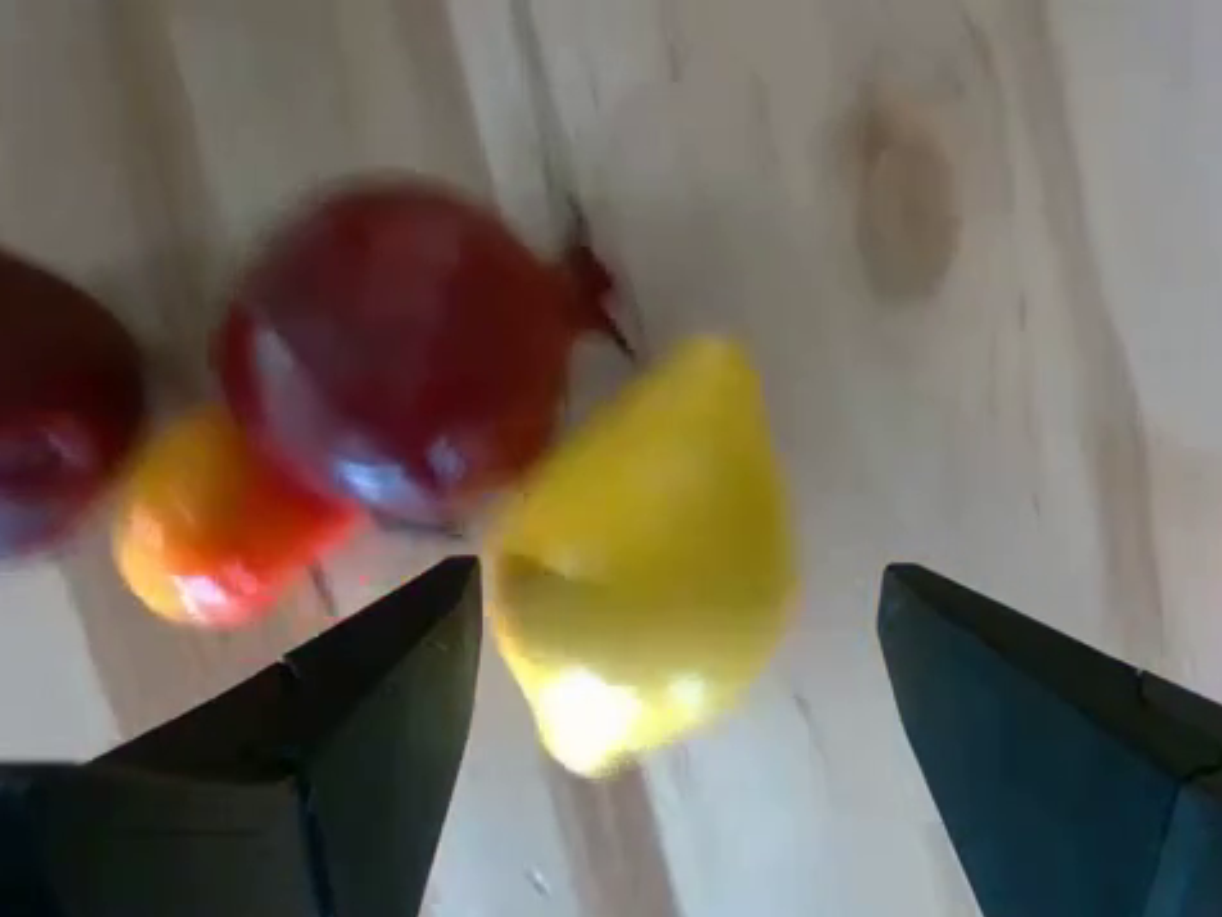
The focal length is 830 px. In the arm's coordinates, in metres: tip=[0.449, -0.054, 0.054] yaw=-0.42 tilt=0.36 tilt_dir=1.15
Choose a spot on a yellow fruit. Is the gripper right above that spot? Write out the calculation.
Yellow fruit: pixel (637, 579)
Spot straight below the gripper: (688, 614)
Error right in the picture ≈ -0.007 m
Error up in the picture ≈ 0.006 m
Picture right, in the arm's axes = (cos(yaw), sin(yaw)) = (cos(-0.42), sin(-0.42)) = (0.913, -0.408)
Picture up, in the arm's axes = (-sin(yaw), cos(yaw)) = (0.408, 0.913)
Move = error right × picture right + error up × picture up = -0.007 × (0.913, -0.408) + 0.006 × (0.408, 0.913) = (-0.004, 0.008) m
Goal = tip + move = (0.449, -0.054) + (-0.004, 0.008) = (0.445, -0.046) m
Length of the move = √((-0.004)² + 0.008²) = 0.009 m
Lined up (within 0.02 m)? 0.009 < 0.02, so yes
